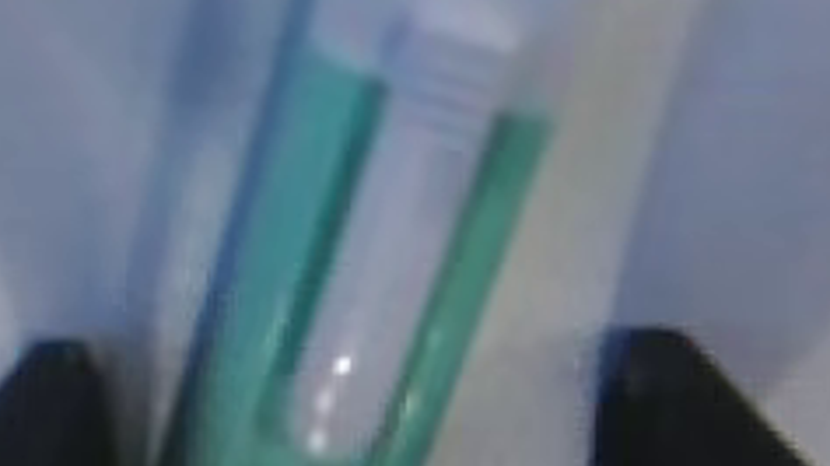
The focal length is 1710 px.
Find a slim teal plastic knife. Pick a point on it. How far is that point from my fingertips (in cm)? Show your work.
Where the fingertips would meet: pixel (340, 389), depth: about 12.1 cm
Slim teal plastic knife: pixel (425, 75), depth: about 9.4 cm
Ahead = object depth - fingertip depth = 9.4 - 12.1 = -2.7 cm
Right of the fingertips: about 0.5 cm
Down from the fingertips: about -2.3 cm
Straight-line distance = sqrt(ahead^2 + right^2 + down^2) = sqrt((-2.7)^2 + 0.5^2 + (-2.3)^2) = 3.6 cm
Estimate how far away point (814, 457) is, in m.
0.12
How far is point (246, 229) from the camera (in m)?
0.11
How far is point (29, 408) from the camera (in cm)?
10.4
